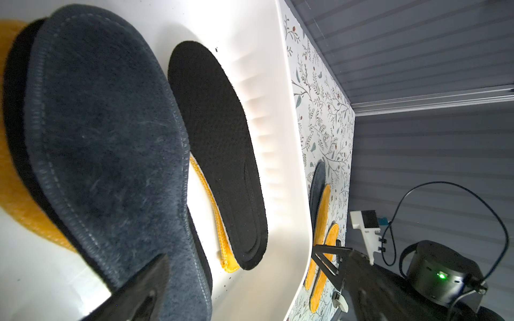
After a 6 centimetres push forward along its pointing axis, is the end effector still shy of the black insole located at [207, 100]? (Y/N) Y
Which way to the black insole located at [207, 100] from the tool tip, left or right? left
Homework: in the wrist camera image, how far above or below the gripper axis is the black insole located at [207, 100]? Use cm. 5.8 centimetres up
